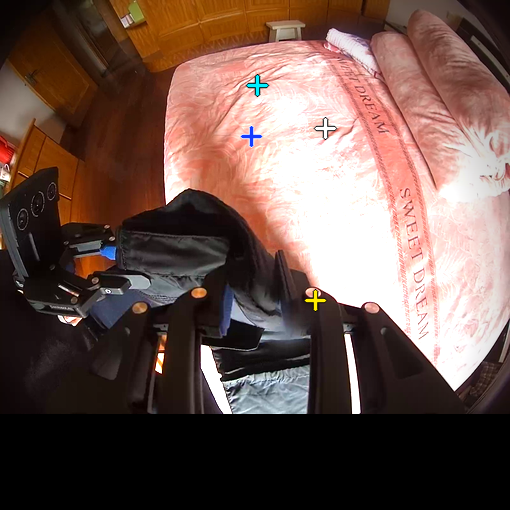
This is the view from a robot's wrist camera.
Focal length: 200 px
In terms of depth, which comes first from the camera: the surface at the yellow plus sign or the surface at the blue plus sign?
the surface at the yellow plus sign
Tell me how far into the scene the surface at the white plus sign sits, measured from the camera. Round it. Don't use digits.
forty-seven centimetres
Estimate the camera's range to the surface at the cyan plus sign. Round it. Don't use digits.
fifty-three centimetres
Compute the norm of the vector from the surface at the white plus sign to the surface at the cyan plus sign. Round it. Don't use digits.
twenty-six centimetres
